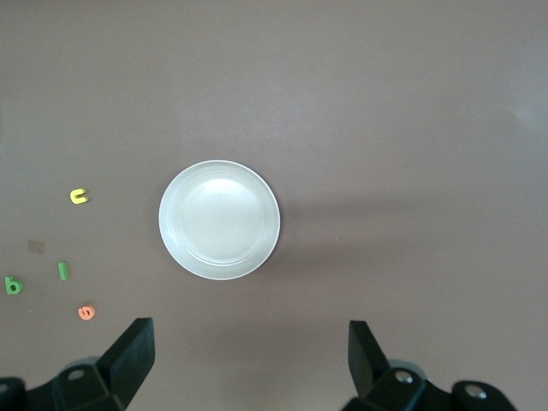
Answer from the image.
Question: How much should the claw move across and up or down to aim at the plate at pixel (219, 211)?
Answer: 8.1 centimeters to the left; 0.5 centimeters up

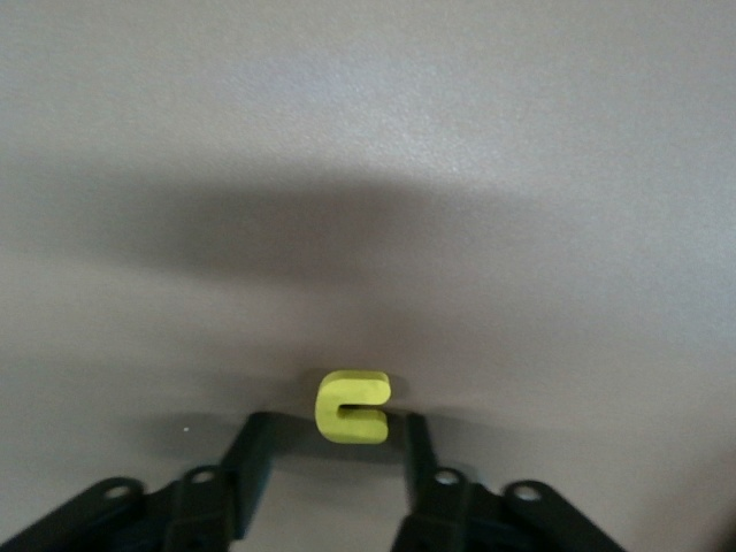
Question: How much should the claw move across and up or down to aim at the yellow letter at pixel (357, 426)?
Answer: 0.6 centimeters to the right; 1.3 centimeters up

